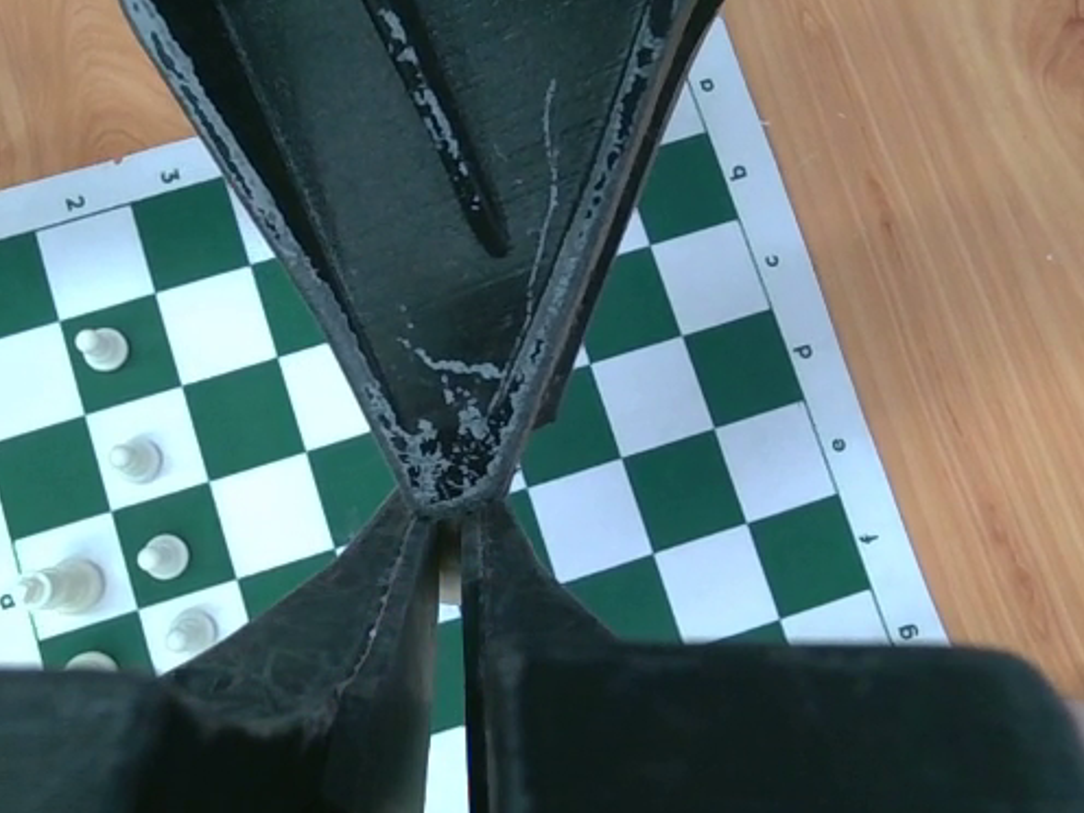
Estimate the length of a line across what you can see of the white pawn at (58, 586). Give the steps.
True span ~ 3.2 cm
Opposite edges: (18, 586), (103, 586)
Span in pixels = 103 - 18 = 85 px
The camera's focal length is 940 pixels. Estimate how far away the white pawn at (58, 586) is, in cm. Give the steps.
Depth = focal length * true span / span in pixels = 940 * 3.2 / 85 = 35.4 cm
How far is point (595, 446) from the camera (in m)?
0.352
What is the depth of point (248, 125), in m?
0.105
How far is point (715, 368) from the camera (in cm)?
35.7
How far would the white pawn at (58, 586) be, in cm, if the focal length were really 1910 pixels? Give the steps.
Depth = focal length * true span / span in pixels = 1910 * 3.2 / 85 = 71.9 cm
